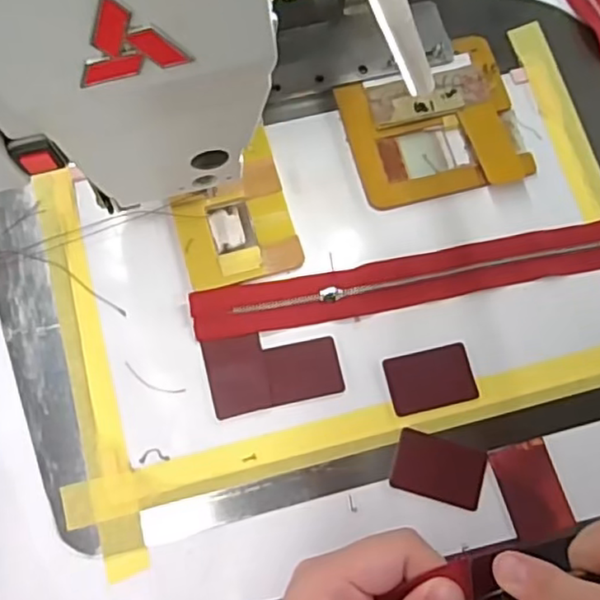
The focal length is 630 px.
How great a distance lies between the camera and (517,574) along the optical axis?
0.223m

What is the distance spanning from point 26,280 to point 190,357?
4.52 inches

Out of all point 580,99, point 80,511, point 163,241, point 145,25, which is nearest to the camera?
point 145,25

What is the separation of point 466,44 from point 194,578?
38.8 cm

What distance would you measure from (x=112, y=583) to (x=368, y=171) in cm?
29.2

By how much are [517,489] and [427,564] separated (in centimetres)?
14.5

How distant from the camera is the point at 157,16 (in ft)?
0.647

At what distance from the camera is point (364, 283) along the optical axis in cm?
39.8

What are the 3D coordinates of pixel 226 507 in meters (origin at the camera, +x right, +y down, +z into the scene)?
(-0.042, 0.119, 0.362)

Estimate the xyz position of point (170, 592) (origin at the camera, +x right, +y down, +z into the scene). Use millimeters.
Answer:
(-72, 161, 350)

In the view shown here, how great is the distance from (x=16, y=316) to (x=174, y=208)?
11.6cm

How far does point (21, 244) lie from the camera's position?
0.400 m

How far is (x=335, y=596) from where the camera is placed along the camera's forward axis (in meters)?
0.237

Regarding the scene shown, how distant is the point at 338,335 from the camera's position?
0.387 m

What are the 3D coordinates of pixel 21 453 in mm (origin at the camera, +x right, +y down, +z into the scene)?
(-161, 89, 368)

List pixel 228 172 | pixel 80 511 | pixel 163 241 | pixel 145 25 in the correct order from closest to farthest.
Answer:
pixel 145 25 → pixel 228 172 → pixel 80 511 → pixel 163 241

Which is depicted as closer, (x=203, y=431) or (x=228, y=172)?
(x=228, y=172)

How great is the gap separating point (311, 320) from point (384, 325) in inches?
1.77

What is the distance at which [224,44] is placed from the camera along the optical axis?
0.704ft

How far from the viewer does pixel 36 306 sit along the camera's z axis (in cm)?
39.0

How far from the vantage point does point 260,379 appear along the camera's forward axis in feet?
1.246

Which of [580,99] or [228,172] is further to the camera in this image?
[580,99]
